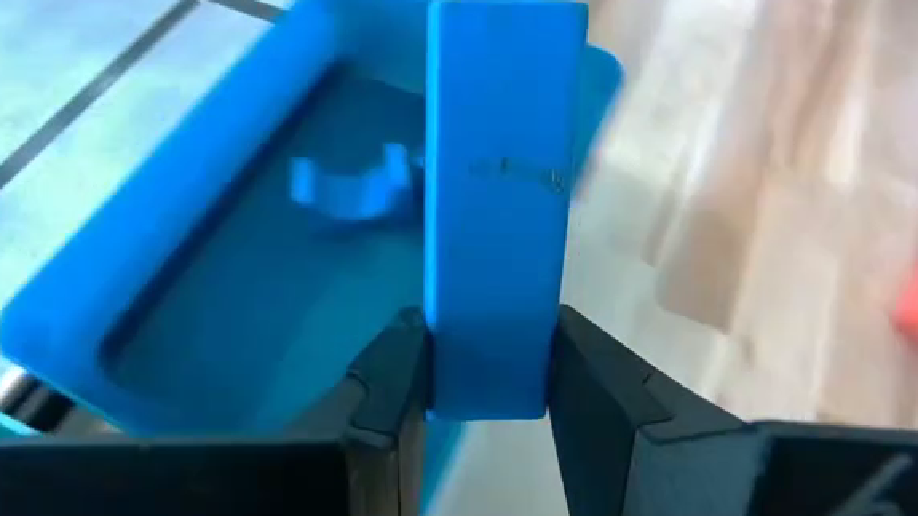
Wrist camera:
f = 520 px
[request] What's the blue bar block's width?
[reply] 2.4 cm
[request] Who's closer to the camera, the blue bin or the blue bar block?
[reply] The blue bar block
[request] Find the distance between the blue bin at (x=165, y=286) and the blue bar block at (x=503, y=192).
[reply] 24.3 cm
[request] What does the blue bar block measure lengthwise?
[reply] 7.0 cm
